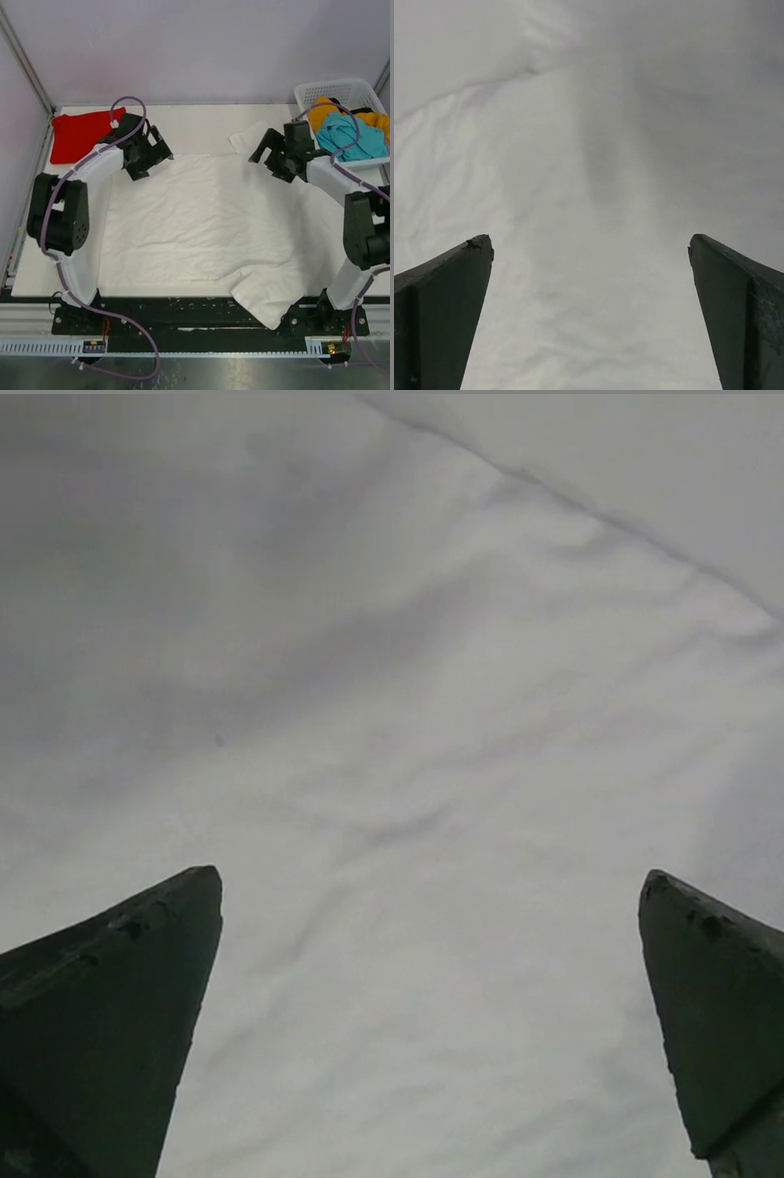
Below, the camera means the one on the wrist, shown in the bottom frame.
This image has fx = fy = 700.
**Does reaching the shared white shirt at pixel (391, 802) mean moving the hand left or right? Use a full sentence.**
The shared white shirt at pixel (391, 802) is positioned to the gripper's left.

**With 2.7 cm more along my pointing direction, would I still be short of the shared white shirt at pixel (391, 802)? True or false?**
True

